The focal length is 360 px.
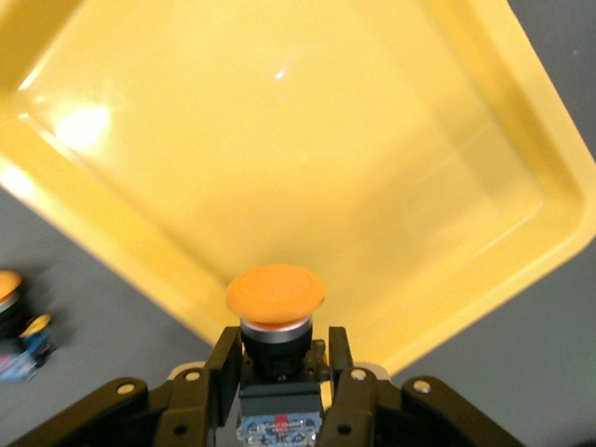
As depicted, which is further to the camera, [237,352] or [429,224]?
[429,224]

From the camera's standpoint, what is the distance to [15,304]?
25.8cm

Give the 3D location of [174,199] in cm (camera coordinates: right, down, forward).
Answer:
(-8.5, -1.7, 24.1)

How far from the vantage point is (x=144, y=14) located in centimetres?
19.8

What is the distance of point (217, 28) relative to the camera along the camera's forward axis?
0.20 metres

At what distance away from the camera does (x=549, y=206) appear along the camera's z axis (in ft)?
0.81

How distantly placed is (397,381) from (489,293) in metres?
0.12

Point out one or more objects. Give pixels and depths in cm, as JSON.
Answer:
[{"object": "tray floor", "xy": [326, 139], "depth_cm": 22.8}]

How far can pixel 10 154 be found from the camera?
0.20 meters

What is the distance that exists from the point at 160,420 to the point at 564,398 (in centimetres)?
39.1

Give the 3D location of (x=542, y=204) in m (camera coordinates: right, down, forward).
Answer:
(0.169, -0.014, 0.249)

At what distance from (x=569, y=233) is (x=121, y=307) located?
1.066 ft

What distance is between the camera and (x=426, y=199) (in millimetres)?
247

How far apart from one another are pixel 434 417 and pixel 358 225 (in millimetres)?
166

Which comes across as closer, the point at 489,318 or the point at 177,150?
the point at 177,150

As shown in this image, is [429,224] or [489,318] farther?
[489,318]

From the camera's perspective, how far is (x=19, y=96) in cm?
21.1

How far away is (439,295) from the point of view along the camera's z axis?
0.27 metres
